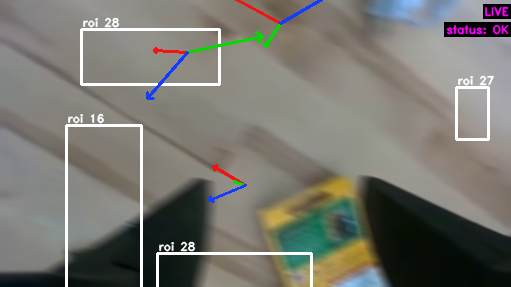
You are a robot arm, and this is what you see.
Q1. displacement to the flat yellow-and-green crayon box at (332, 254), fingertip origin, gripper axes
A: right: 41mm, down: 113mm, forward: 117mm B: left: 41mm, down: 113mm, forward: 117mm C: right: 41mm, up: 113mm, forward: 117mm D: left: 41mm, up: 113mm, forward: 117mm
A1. A: right: 41mm, down: 113mm, forward: 117mm

